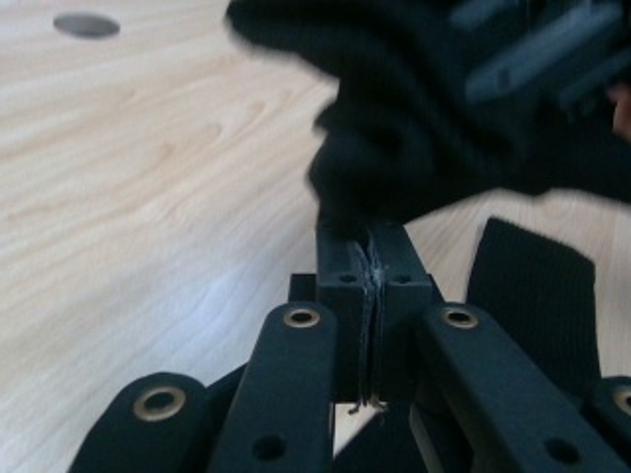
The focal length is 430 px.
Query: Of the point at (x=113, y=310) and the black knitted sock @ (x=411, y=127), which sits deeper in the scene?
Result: the point at (x=113, y=310)
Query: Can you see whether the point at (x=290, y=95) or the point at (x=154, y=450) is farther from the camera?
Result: the point at (x=290, y=95)
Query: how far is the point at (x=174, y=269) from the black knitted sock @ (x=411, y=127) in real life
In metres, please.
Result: 0.145 metres
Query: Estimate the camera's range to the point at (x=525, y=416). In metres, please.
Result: 0.052 metres
